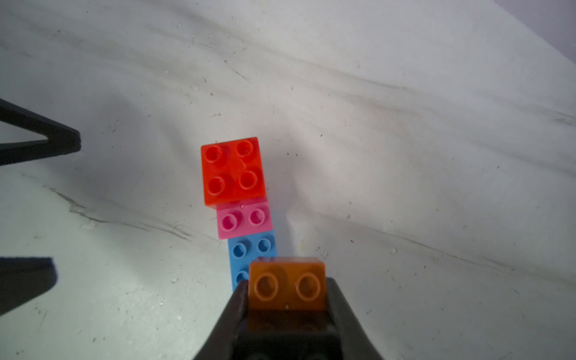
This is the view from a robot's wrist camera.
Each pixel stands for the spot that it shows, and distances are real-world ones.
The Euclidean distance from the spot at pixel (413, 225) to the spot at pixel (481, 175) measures 7.8 centimetres.
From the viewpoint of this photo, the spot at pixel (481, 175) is 17.6 centimetres away.
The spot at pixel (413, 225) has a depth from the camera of 16.3 centimetres.
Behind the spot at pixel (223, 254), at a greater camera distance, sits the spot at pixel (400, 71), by 4.5 centimetres.
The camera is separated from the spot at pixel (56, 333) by 13.5 centimetres.
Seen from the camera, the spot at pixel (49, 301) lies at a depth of 13.9 centimetres.
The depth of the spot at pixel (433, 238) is 16.1 centimetres.
